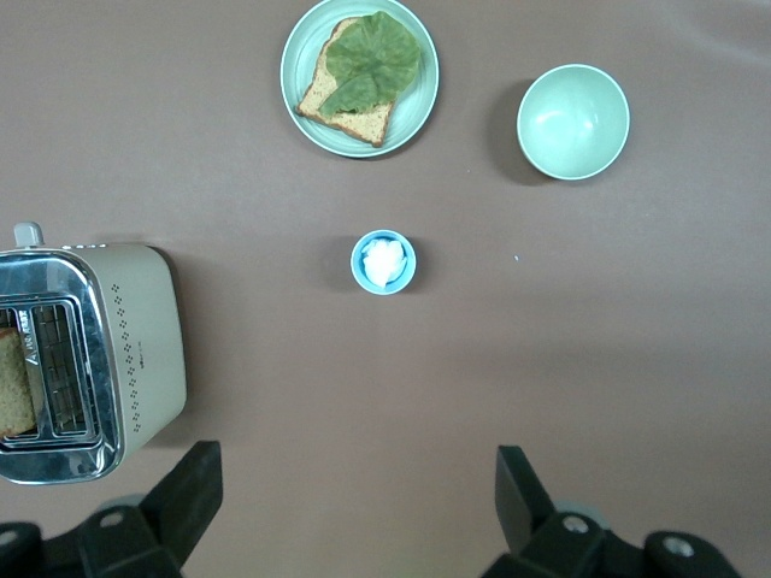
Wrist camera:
To push the toaster out of the shot without it ever being centred, should the camera turn right or left?
right
If only the left half of the picture were kept, would the toaster be cropped out?
no
